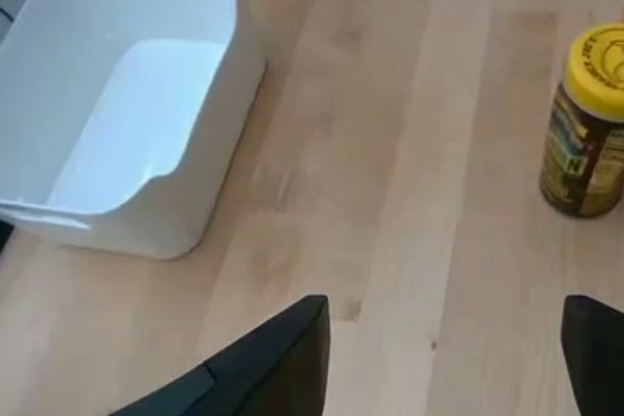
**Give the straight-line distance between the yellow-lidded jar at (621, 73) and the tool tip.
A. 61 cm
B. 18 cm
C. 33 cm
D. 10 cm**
B

